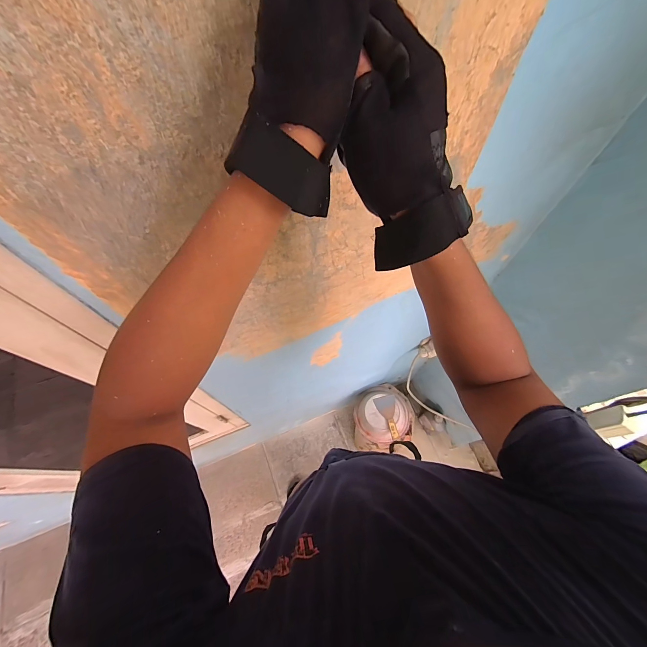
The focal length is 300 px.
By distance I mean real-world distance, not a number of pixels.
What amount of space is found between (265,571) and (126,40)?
0.401 m

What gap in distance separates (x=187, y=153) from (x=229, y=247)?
0.131 meters

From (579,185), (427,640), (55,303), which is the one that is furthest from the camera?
(579,185)

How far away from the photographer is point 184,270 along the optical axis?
0.230m

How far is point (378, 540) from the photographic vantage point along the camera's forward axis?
9.04 inches

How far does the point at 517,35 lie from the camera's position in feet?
0.999

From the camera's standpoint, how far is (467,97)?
343mm

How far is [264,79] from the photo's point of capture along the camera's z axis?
17.7 cm

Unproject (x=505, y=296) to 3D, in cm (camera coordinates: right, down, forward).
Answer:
(50.1, -7.5, 83.5)

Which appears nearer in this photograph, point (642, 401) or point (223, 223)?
point (223, 223)

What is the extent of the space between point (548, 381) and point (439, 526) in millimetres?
793

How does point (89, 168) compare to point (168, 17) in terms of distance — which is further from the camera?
point (89, 168)

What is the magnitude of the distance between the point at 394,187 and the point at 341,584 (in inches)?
10.48

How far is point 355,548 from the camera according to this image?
0.226 meters

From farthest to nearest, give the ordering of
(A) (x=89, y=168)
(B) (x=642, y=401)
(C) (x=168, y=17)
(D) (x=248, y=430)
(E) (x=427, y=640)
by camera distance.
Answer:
1. (D) (x=248, y=430)
2. (B) (x=642, y=401)
3. (A) (x=89, y=168)
4. (C) (x=168, y=17)
5. (E) (x=427, y=640)

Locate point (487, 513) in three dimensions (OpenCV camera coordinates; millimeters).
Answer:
(122, 141, 225)

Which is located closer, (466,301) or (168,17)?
(168,17)

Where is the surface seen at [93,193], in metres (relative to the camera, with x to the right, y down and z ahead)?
(-0.211, -0.119, 0.278)

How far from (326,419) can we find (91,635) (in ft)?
5.014

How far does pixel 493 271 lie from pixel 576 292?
0.205 meters

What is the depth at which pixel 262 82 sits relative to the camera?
17.7 cm

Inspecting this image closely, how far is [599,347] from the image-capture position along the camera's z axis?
2.158 ft

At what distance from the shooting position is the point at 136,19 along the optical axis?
0.654 feet
